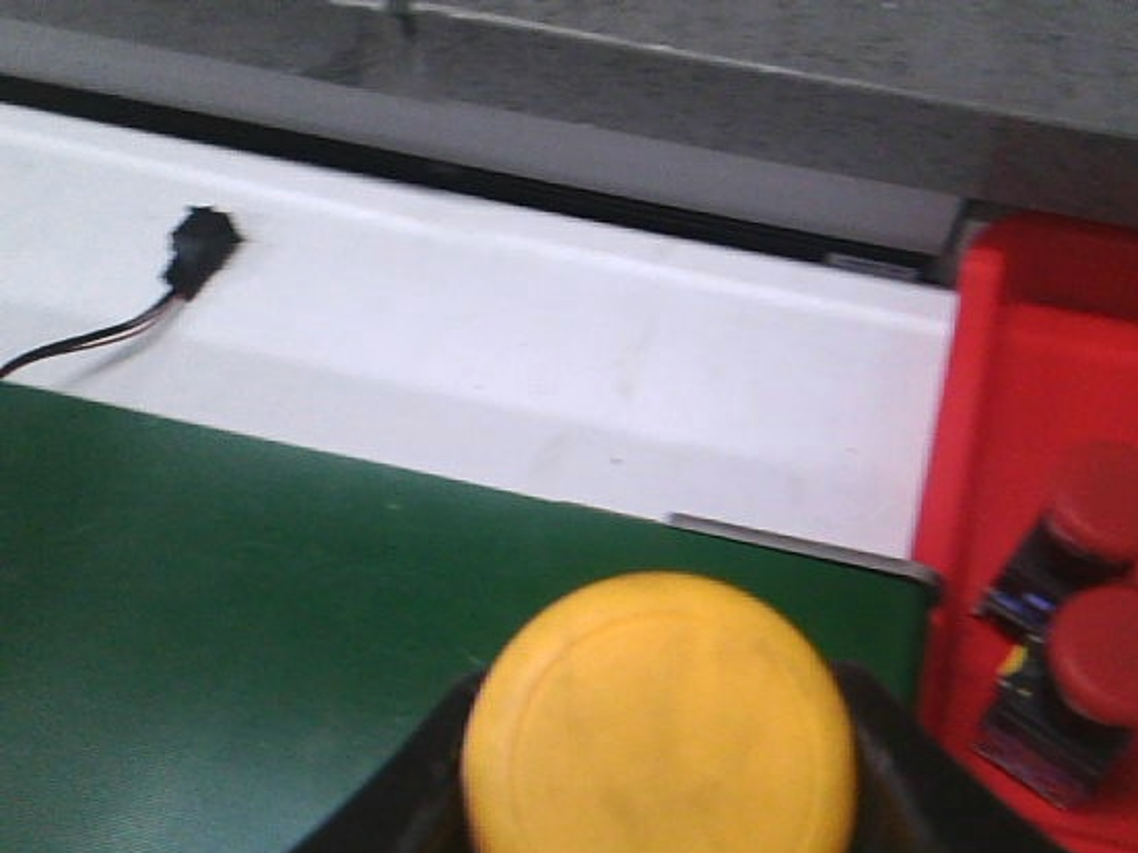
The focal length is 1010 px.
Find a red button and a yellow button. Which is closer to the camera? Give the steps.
Red button: pixel (1124, 654), depth ≈ 25.8 cm
Yellow button: pixel (662, 763), depth ≈ 8.8 cm
Depths: 8.8 < 25.8
Closer to the camera: yellow button
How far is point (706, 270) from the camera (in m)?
0.43
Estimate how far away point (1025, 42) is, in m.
0.36
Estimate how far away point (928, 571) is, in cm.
27.8
